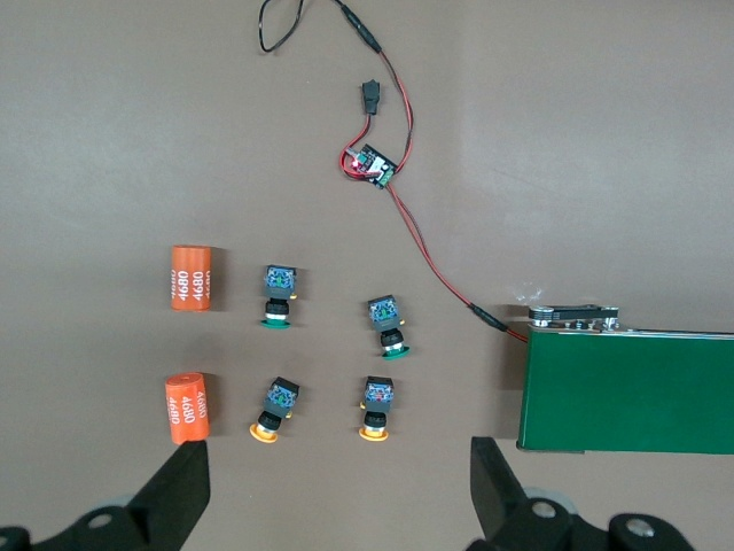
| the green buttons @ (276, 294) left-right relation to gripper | left |
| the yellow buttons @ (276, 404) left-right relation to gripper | left |
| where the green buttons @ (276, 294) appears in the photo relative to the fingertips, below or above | above |
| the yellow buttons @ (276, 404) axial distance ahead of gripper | 398 mm |
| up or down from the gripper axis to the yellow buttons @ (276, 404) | down |
